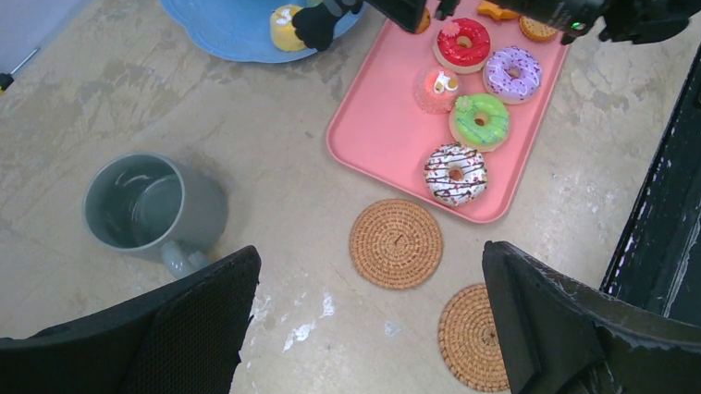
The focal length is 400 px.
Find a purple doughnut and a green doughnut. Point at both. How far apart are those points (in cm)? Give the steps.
Purple doughnut: at (510, 58), depth ≈ 46.2 cm
Green doughnut: at (480, 114), depth ≈ 45.2 cm
Difference in the image plane ≈ 7.7 cm
Depth difference = 46.2 - 45.2 = 1.0 cm
Straight-line distance = √(difference in the image plane² + depth difference²) = √(7.7² + 1.0²) = 7.8 cm
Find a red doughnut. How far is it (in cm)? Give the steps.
Location: (464, 58)
Edges: (439, 32), (488, 58)
Apparent span = √((488 - 439)² + (58 - 32)²) = 55 px
Physical span ≈ 6.4 cm
Distance from the camera = focal length × physical span / apparent span = 400 × 6.4 / 55 = 46.5 cm
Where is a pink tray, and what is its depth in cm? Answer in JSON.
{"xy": [385, 135], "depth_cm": 46.4}
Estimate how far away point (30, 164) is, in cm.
43.7
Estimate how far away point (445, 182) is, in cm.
42.2
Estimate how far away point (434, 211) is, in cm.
44.5
